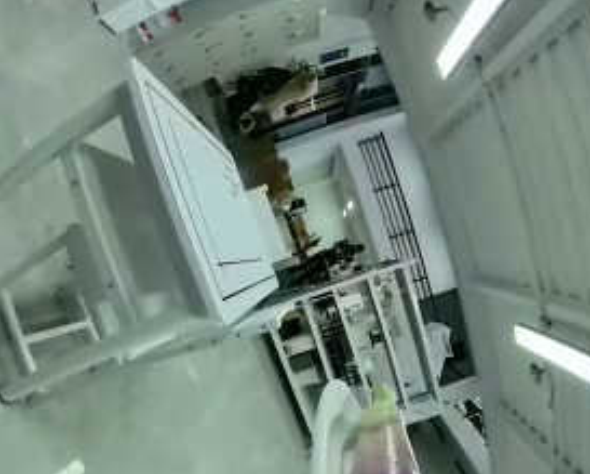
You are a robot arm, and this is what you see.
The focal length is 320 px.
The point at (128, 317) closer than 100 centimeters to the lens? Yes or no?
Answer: Yes
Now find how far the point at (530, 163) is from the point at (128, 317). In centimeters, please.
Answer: 262.8 centimeters
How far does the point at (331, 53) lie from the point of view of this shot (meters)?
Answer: 4.226 meters
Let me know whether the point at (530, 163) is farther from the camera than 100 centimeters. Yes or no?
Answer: Yes
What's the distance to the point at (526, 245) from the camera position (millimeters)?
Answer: 2396 millimeters
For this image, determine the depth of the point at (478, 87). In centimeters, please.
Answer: 226.6 centimeters
